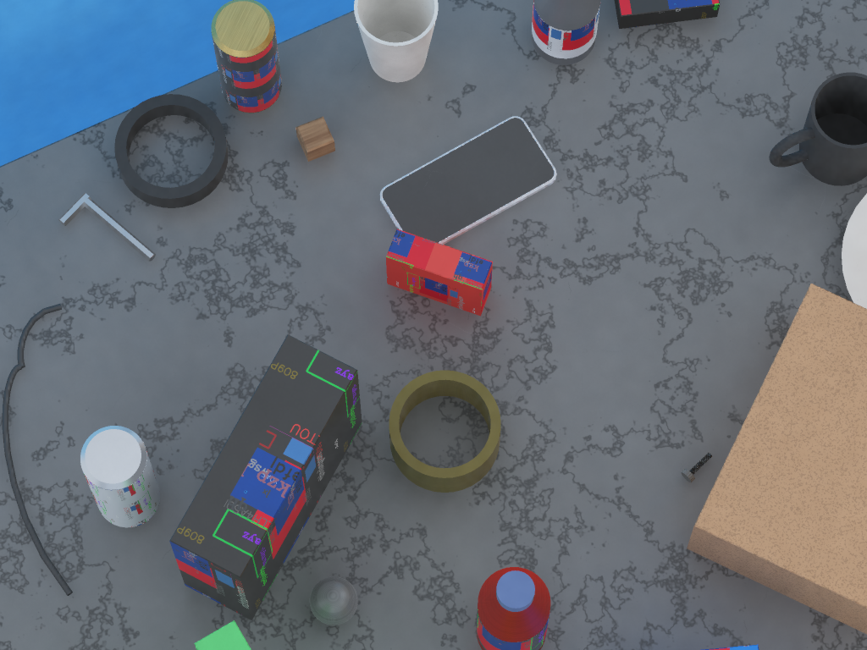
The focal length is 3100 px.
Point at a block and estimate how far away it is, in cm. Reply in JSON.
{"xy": [315, 139], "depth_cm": 266.4}
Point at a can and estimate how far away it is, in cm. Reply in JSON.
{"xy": [120, 476], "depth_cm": 246.3}
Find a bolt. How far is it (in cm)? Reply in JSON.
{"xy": [695, 468], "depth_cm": 259.4}
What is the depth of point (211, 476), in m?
2.44
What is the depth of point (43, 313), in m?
2.64
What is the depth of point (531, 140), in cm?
268.2
